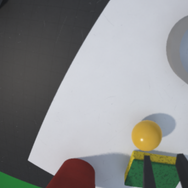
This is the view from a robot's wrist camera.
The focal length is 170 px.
Estimate the distance between the camera and the sponge at column 160, row 170. Don't use digits. Twenty-three centimetres.
Quick check: how far is the sponge at column 160, row 170 from the ball at column 146, row 135? Don't use digits. Eight centimetres.
From where this photo was taken, how far away is the cup at column 73, row 177? Don't use digits. Twenty-three centimetres.
